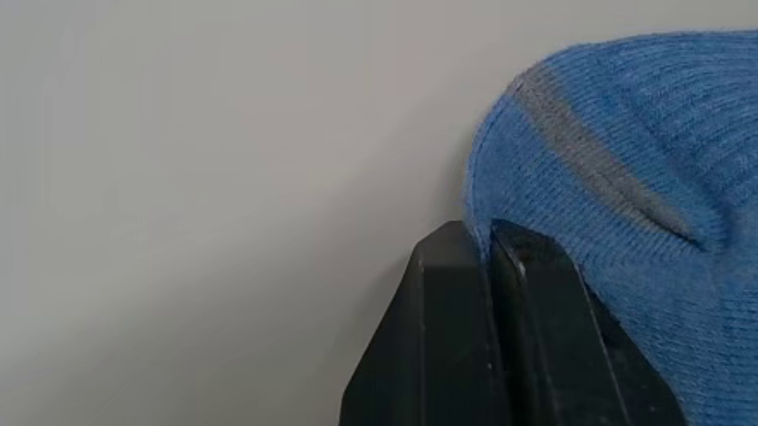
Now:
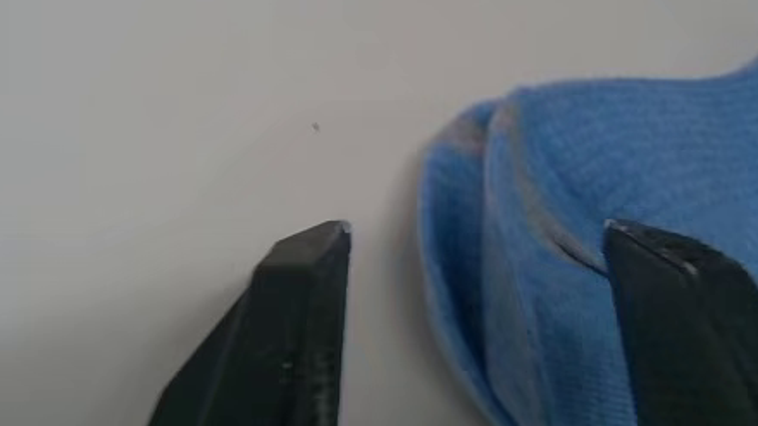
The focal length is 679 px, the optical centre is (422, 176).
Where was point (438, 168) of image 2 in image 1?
moved
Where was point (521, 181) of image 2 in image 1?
moved
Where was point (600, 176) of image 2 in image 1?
moved
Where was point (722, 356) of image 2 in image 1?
on the gripper
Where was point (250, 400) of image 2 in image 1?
on the gripper
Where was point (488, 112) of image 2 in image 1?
moved
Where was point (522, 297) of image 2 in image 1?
moved
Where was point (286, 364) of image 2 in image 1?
on the gripper
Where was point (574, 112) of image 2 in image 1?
moved
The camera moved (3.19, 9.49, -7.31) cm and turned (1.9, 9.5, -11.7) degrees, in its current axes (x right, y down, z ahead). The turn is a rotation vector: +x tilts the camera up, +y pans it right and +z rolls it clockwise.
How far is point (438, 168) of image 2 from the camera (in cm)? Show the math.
In image 1: it moved, so can't triangulate
Depth ≈ 12.6 cm
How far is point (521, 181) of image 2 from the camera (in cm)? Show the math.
In image 1: it moved, so can't triangulate
Depth ≈ 12.4 cm
